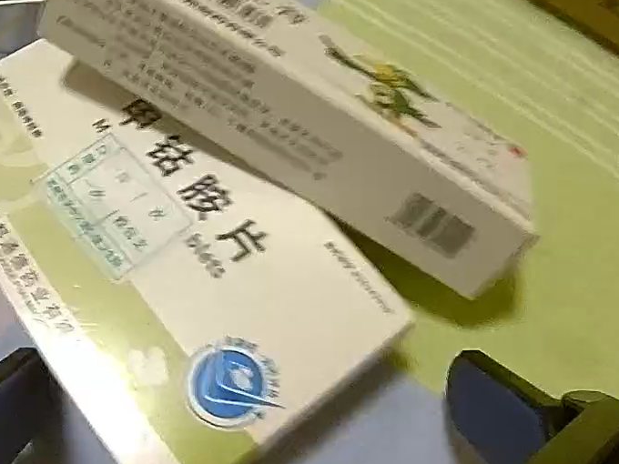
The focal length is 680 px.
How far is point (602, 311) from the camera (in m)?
0.177
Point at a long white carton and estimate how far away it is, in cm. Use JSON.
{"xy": [298, 121], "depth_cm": 14.8}
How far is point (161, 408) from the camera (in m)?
0.132
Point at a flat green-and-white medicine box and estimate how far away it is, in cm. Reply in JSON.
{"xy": [161, 285], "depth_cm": 14.5}
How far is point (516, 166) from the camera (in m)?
0.165
